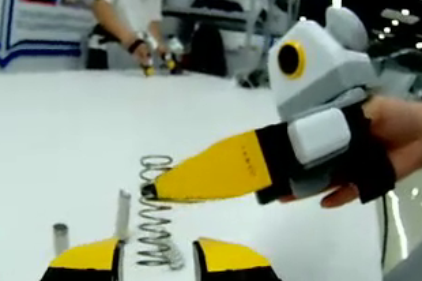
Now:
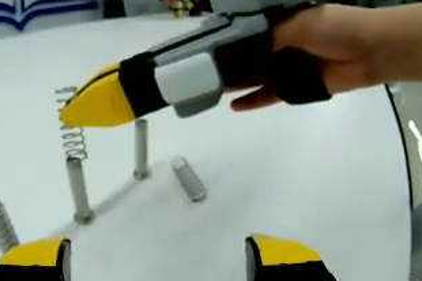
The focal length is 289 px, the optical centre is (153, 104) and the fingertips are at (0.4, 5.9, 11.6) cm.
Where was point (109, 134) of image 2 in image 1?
[90, 199]
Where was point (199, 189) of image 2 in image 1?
[176, 258]
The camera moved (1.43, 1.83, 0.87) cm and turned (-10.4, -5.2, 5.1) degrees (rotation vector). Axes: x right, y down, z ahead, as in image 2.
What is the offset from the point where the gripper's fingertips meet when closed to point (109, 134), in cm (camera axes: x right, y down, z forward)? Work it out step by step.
In image 1: (90, 199)
Lens distortion: too large to triangulate
Estimated depth: about 34.8 cm
Right of the camera = (x - centre x) * depth / focal length = (109 - 153) * 34.8 / 289 = -5.3 cm
Down from the camera = (y - centre y) * depth / focal length = (134 - 104) * 34.8 / 289 = 3.6 cm
From the fingertips = (right, down, depth) - fingertips = (-5.3, 3.6, 34.8) - (0.4, 5.9, 11.6) = (-5.7, -2.3, 23.2) cm
Between the fingers? no
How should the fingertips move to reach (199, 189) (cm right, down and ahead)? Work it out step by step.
In image 1: (176, 258)
Lens distortion: too large to triangulate
Estimated depth: about 24.3 cm
Right of the camera: about 4.0 cm
Down from the camera: about 7.5 cm
From the fingertips = (right, down, depth) - fingertips = (4.0, 7.5, 24.3) - (0.4, 5.9, 11.6) = (3.6, 1.6, 12.7) cm
Between the fingers? no
